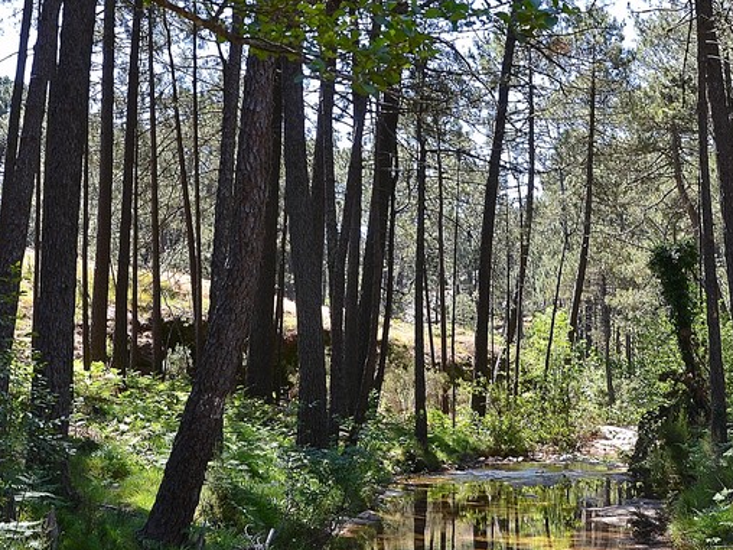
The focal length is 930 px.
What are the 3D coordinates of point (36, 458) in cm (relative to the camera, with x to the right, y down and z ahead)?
(-271, 150, 789)

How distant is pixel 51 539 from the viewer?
6.88 meters

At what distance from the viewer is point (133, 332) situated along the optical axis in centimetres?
2114

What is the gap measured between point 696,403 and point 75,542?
36.3 ft

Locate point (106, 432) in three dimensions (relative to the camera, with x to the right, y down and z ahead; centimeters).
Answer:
(-346, 207, 1267)

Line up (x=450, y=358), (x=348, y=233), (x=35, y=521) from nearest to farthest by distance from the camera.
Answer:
(x=35, y=521) < (x=348, y=233) < (x=450, y=358)

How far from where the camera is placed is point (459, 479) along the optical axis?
18607 mm

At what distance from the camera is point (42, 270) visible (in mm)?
9571

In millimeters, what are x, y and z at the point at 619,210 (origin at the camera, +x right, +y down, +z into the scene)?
(8226, -2123, 29862)

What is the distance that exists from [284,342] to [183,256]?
26.6 meters

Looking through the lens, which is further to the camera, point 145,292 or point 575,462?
point 145,292

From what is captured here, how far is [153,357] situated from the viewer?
21348mm

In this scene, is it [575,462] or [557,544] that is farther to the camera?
[575,462]

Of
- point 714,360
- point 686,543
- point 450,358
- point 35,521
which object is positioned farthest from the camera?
point 450,358

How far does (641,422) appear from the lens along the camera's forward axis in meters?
16.3

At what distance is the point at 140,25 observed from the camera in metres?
19.4

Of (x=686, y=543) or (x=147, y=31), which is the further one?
(x=147, y=31)

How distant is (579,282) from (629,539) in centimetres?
1471

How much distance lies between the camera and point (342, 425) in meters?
15.4

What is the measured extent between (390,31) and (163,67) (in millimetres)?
21480

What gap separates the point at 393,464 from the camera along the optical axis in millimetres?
18380

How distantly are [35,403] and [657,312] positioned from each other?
1979 centimetres

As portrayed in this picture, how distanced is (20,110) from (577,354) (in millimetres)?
16831
